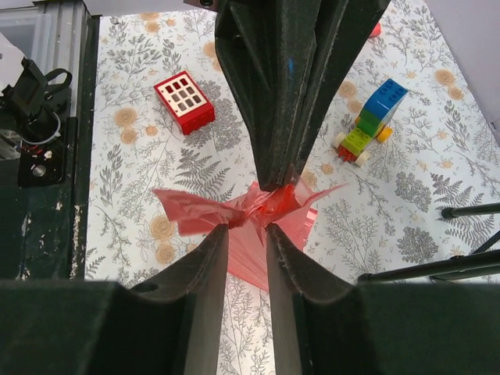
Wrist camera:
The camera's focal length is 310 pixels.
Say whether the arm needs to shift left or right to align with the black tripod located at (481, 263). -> Relative to the end effector, the black tripod located at (481, 263) falls on the right.
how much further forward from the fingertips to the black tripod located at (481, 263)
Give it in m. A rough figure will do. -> The axial distance from the jaws to the black tripod located at (481, 263) is 0.05 m.
